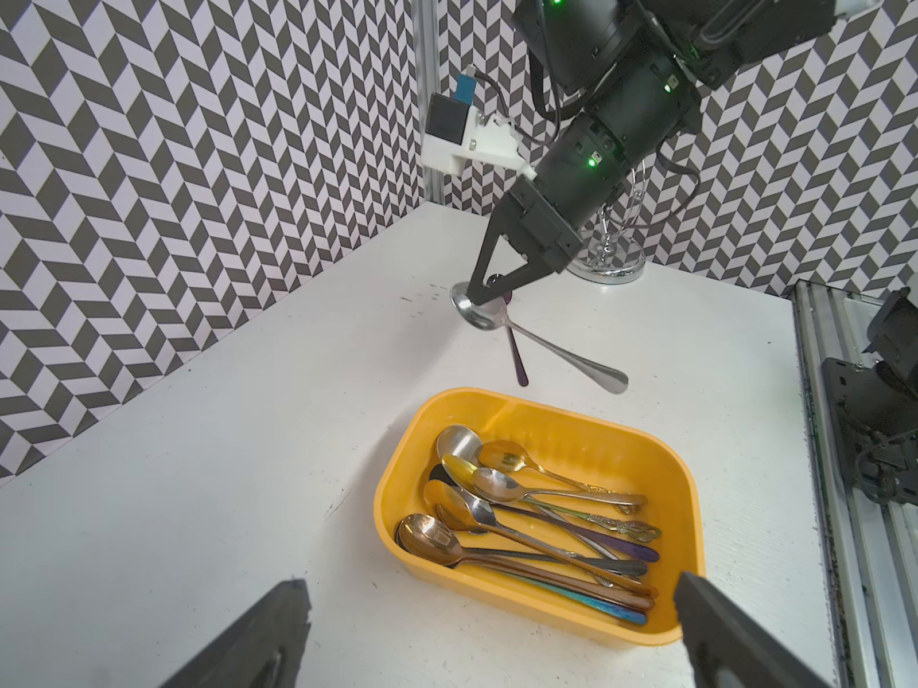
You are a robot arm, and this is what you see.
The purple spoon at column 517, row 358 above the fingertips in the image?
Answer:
yes
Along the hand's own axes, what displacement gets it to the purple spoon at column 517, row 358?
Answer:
2.7 inches right, then 5.0 inches down, then 14.8 inches forward
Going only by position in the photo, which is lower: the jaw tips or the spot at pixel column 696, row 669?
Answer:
the spot at pixel column 696, row 669
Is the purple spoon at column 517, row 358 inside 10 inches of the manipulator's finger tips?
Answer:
no
